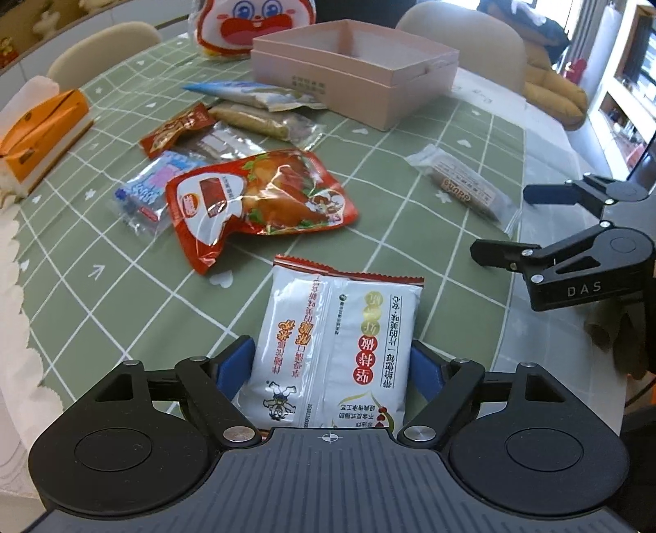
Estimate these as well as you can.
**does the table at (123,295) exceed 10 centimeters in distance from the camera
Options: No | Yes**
Yes

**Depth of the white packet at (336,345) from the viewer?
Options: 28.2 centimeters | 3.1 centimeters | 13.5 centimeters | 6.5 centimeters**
13.5 centimeters

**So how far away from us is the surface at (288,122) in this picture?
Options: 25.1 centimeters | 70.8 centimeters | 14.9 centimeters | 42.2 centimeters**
25.1 centimeters

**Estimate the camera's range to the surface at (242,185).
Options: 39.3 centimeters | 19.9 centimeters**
19.9 centimeters

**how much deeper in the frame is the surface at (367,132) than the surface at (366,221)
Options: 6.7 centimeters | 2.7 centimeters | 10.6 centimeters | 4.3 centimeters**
6.7 centimeters

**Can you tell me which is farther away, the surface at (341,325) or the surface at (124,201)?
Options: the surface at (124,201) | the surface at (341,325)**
the surface at (124,201)

